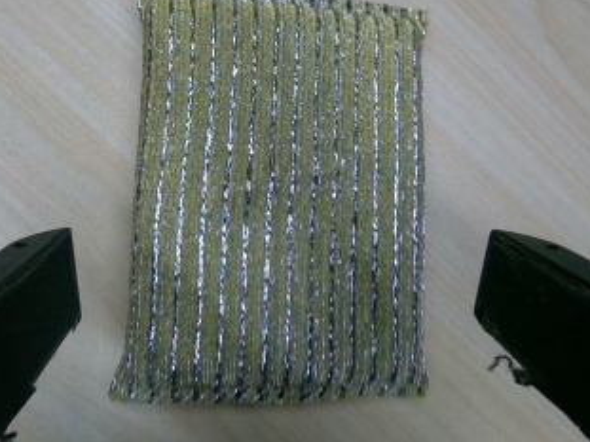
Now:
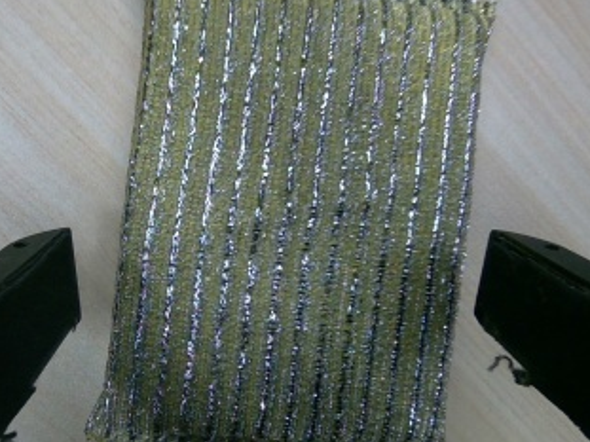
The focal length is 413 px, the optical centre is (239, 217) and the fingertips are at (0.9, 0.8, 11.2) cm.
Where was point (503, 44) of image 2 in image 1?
[438, 43]
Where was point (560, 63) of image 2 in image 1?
[487, 56]
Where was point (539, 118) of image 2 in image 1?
[476, 100]
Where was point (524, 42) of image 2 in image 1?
[456, 41]
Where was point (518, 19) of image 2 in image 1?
[449, 23]
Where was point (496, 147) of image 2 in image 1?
[441, 125]
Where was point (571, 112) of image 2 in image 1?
[502, 94]
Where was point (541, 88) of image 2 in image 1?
[474, 76]
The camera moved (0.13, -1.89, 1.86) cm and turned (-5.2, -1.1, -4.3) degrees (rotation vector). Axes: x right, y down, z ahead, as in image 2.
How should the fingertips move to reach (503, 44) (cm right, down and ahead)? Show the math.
In image 1: (438, 43)
Lens distortion: small
Corrected for the turn = (438, 43) rotated by (5.2, 1.1, 4.3) degrees = (471, 12)
Disparity in x = 471 - 503 = -32 px
Pixels from centre = 471 - 239 = 232 px
Depth = (focal length * move right - pixels from centre * move ahead) / disparity = (413 * 0.13 - 232 * 1.86) / (-32) = (53.69 - 431.52) / (-32) = -377.83 / (-32) = 11.8 cm
Right of the camera = (x - centre x) * depth / focal length = (503 - 239) * 11.8 / 413 = 7.5 cm
Down from the camera = (y - centre y) * depth / focal length = (44 - 217) * 11.8 / 413 = -4.9 cm
Offset = (right, down, depth) - fingertips = (7.5, -4.9, 11.8) - (0.9, 0.8, 11.2) = (6.6, -5.7, 0.6) cm
Is that point where the fingertips would close? no
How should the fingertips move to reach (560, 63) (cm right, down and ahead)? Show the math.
In image 1: (487, 56)
Lens distortion: small
Corrected for the turn = (487, 56) rotated by (5.2, 1.1, 4.3) degrees = (521, 30)
Disparity in x = 521 - 560 = -39 px
Pixels from centre = 521 - 239 = 282 px
Depth = (focal length * move right - pixels from centre * move ahead) / disparity = (413 * 0.13 - 282 * 1.86) / (-39) = (53.69 - 524.52) / (-39) = -470.83 / (-39) = 12.1 cm
Right of the camera = (x - centre x) * depth / focal length = (560 - 239) * 12.1 / 413 = 9.4 cm
Down from the camera = (y - centre y) * depth / focal length = (63 - 217) * 12.1 / 413 = -4.5 cm
Offset = (right, down, depth) - fingertips = (9.4, -4.5, 12.1) - (0.9, 0.8, 11.2) = (8.5, -5.3, 0.9) cm
Is that point where the fingertips would close? no
